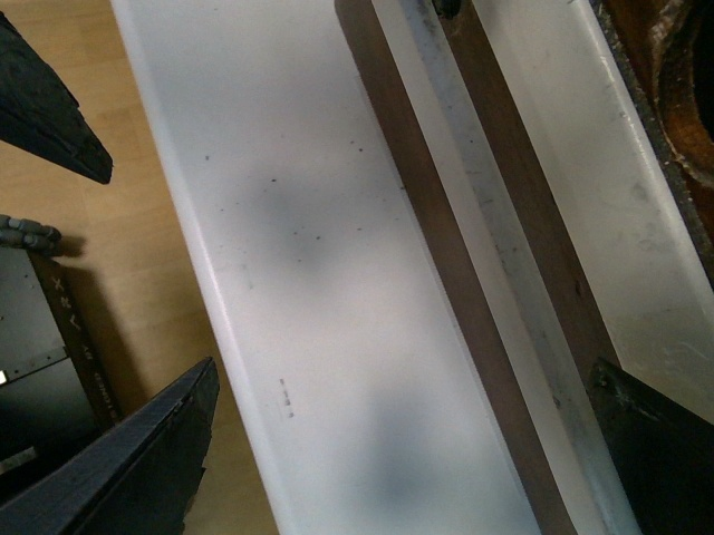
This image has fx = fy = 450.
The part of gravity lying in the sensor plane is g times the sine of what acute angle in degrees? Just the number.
13
